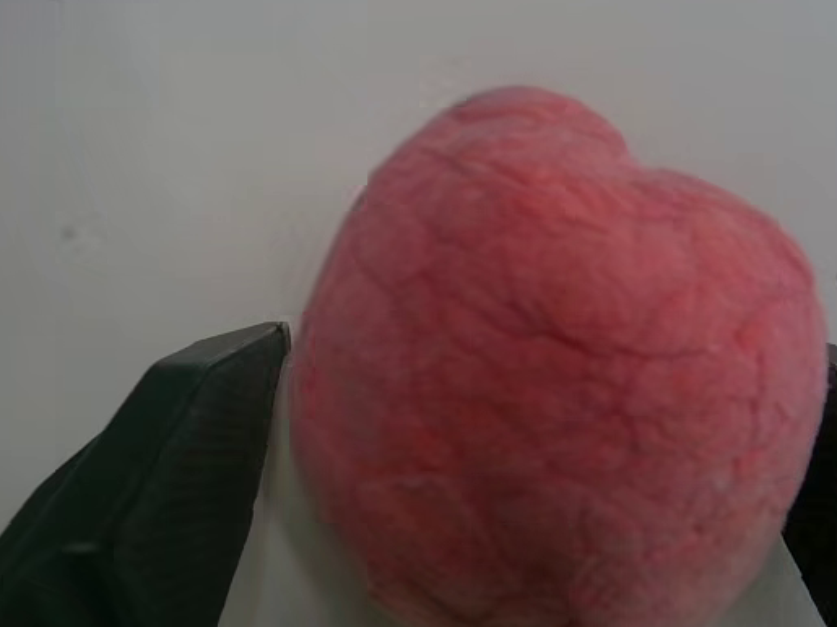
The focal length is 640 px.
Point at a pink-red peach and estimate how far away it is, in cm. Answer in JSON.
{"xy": [553, 389], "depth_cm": 5.6}
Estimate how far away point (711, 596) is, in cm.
6.2
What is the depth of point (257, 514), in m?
0.092
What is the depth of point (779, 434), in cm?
6.3
